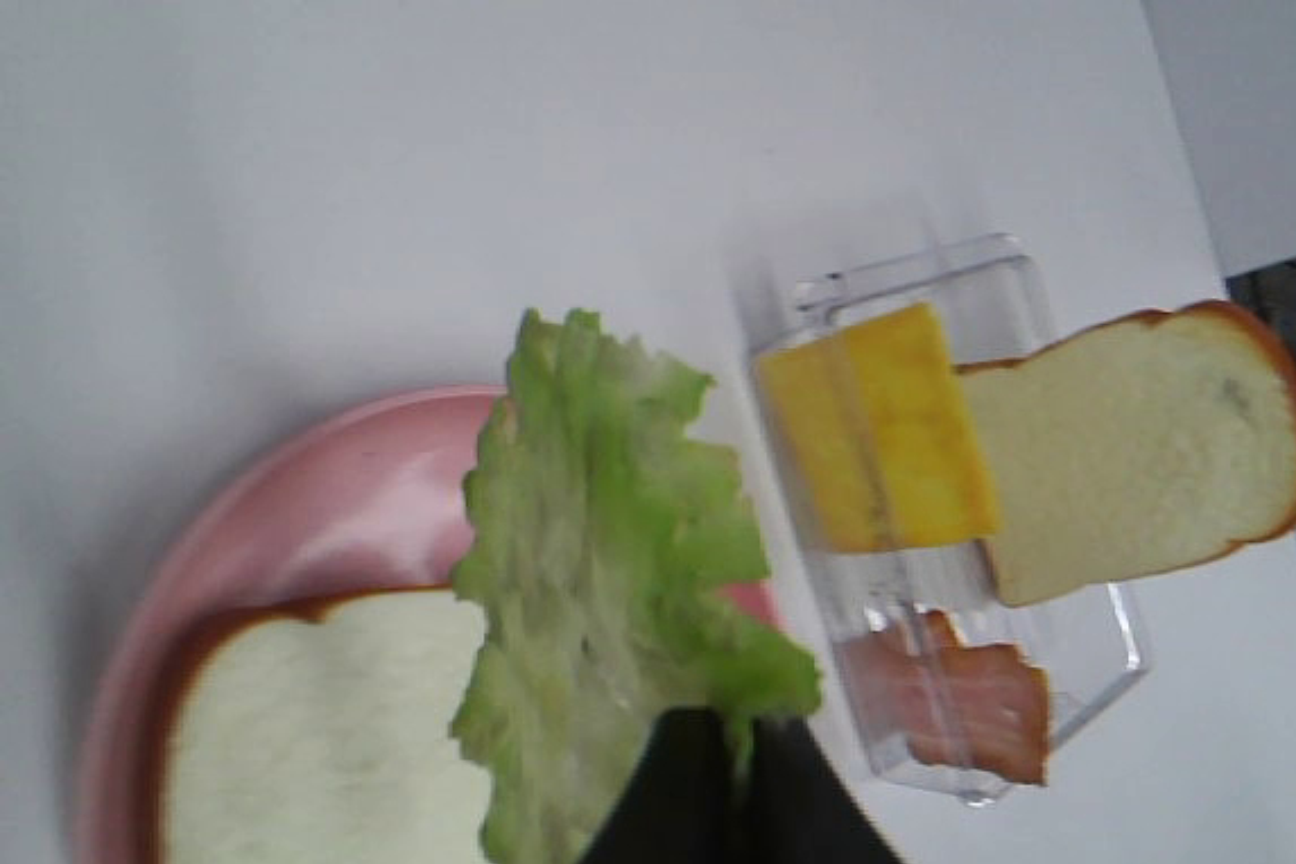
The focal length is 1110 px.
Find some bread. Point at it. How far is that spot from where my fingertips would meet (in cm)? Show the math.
Where the fingertips would meet: pixel (718, 786), depth ≈ 12.1 cm
Bread: pixel (1147, 442), depth ≈ 43.1 cm
Ahead = object depth - fingertip depth = 43.1 - 12.1 = 31.0 cm
Right of the fingertips ≈ 16.5 cm
Down from the fingertips ≈ -5.1 cm
Straight-line distance = √(ahead² + right² + down²) = √(31.0² + 16.5² + (-5.1)²) = 35.5 cm
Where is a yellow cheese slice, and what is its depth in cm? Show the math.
Location: (867, 401)
Edges: (843, 331), (914, 545)
Size in the image = √((914 - 843)² + (545 - 331)²) = 225 px
True size ≈ 7.7 cm
Depth = focal length · true size / size in the image = 1110 · 7.7 / 225 = 38.0 cm
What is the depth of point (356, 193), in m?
0.33
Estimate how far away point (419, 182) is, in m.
0.34
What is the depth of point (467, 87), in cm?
36.1
